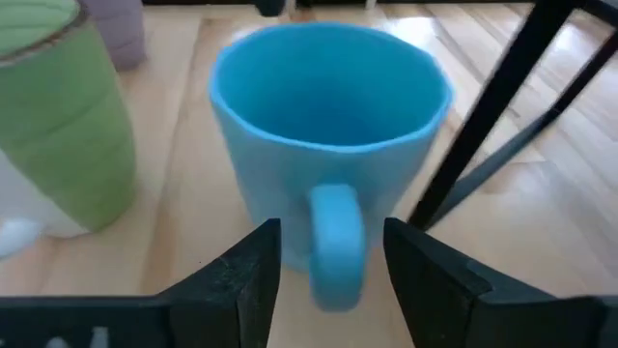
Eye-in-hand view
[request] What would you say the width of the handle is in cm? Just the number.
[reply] 1.5
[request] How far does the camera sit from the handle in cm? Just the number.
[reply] 8.6
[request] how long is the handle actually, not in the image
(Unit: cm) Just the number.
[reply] 3.6
